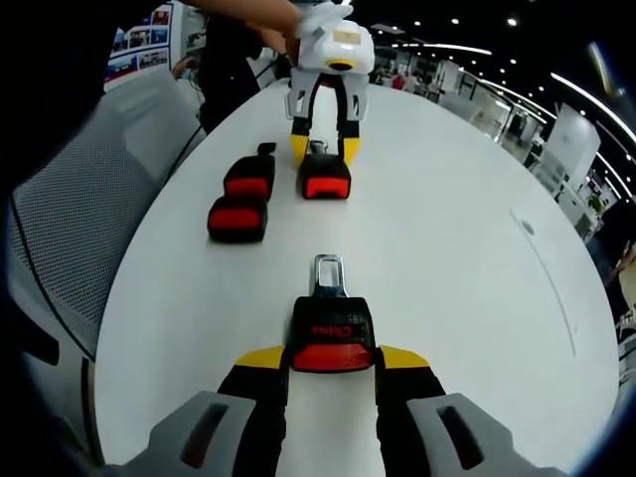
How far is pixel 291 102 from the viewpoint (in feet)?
0.669

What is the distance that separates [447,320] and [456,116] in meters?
1.349

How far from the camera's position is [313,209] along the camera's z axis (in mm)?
227

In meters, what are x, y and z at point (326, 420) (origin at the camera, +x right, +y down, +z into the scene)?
(0.001, 0.116, 0.106)

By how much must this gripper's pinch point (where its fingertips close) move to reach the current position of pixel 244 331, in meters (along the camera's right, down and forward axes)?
(-0.063, 0.001, 0.015)

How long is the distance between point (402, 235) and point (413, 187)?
0.108m

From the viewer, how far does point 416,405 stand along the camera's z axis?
2.00 inches

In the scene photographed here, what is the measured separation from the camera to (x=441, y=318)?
15.9cm

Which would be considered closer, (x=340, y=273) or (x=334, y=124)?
(x=340, y=273)

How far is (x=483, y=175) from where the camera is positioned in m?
0.375

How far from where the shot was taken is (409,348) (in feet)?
0.468

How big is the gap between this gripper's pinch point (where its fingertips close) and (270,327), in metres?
0.048

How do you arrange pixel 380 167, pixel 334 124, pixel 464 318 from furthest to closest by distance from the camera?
pixel 334 124 → pixel 380 167 → pixel 464 318

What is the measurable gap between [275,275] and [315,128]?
0.344 m

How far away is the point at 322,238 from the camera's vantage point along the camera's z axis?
203mm

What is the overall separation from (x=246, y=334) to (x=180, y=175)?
269mm

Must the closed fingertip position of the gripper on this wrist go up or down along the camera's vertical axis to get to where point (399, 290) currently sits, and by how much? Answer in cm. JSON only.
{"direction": "up", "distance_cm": 2.4}

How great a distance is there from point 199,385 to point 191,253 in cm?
12.2

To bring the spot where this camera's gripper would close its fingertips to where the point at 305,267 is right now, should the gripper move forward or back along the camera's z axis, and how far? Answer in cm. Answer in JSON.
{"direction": "forward", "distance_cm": 5.5}

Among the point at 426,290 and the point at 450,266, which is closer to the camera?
the point at 426,290

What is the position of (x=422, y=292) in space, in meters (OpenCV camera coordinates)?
(0.089, 0.041, 0.175)

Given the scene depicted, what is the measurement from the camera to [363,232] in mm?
214

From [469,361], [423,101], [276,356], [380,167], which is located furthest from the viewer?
[423,101]

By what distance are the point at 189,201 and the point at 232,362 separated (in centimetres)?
20.0

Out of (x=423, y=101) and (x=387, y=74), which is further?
(x=387, y=74)

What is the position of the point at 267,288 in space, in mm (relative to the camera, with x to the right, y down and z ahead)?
(-46, 34, 165)

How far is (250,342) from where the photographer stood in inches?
5.34
